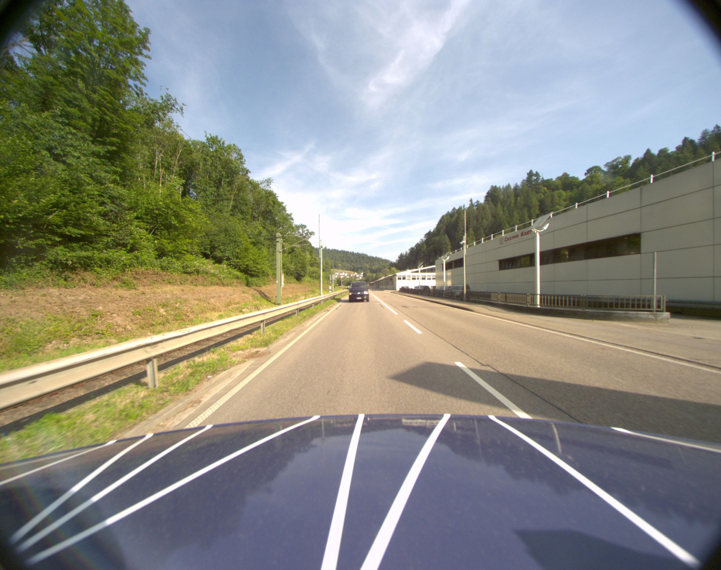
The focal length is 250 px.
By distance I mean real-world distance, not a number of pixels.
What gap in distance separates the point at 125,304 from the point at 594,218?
28.8 m

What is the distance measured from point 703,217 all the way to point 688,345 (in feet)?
36.1

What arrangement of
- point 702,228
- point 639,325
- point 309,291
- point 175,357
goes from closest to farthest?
point 175,357 → point 639,325 → point 702,228 → point 309,291

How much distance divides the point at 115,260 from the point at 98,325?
617 centimetres

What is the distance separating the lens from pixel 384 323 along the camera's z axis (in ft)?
35.4

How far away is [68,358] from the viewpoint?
8438 millimetres

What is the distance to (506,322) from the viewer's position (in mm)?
10042

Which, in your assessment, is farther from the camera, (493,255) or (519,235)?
(493,255)

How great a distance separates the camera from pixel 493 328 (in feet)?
29.4

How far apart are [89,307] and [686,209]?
28.7 metres

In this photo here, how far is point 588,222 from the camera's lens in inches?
688

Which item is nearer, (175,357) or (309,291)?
(175,357)

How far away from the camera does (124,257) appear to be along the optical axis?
15.6 metres

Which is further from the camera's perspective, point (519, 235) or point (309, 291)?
point (309, 291)

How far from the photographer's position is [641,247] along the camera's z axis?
1448 cm

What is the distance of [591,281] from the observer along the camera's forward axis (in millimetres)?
17338

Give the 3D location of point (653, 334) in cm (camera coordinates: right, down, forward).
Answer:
(867, 138, 753)

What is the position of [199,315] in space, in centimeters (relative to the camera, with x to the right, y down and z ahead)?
(-1064, 182, 1657)

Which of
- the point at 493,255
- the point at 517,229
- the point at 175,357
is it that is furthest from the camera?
the point at 493,255

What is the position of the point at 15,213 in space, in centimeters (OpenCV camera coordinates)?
(-1171, -250, 855)

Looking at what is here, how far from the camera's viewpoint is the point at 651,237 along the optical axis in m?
14.0

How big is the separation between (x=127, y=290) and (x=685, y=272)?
29663 millimetres

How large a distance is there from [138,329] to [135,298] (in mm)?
3058
